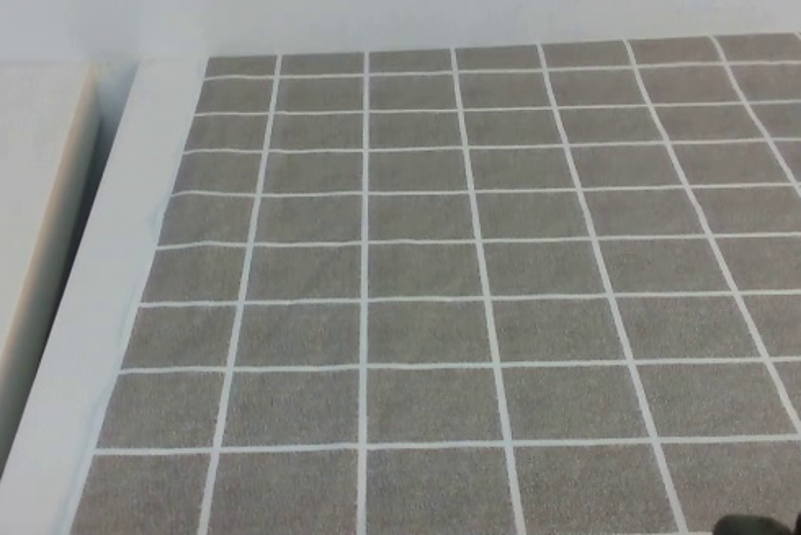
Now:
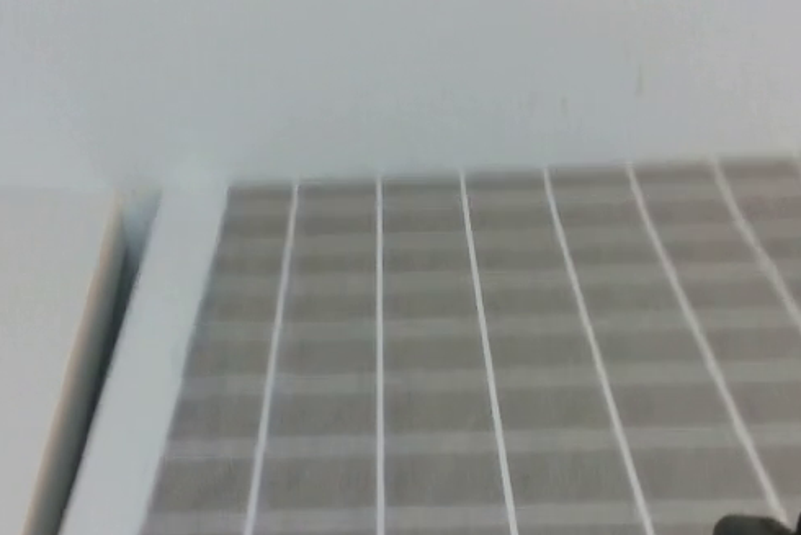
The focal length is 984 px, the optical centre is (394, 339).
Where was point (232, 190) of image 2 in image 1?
[213, 61]
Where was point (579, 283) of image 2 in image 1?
[572, 153]
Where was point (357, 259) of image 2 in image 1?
[342, 130]
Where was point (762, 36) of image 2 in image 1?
out of view
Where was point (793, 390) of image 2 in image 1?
[788, 251]
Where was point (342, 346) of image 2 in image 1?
[326, 209]
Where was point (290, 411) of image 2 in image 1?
[271, 269]
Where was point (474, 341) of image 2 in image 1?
[463, 205]
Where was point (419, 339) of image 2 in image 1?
[406, 203]
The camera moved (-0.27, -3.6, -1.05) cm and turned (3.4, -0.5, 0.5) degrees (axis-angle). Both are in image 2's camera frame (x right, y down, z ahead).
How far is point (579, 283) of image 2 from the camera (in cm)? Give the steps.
Match in image 1: (572, 153)
Lens distortion: small
Without the rotation = (572, 153) rotated by (-3.4, 0.5, -0.5) degrees = (578, 211)
Shift in y = 211 - 283 = -72 px
Pixels from centre = 211 - 339 = -128 px
Depth = (focal length * move down - pixels from centre * move ahead) / shift = (984 * (-3.6) - (-128) * (-1.05)) / (-72) = (-3542.4 - 134.4) / (-72) = -3676.8 / (-72) = 51.1 cm
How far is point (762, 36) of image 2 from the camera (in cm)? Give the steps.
Match in image 1: out of view, so can't triangulate
Depth by eye ≈ 57.2 cm
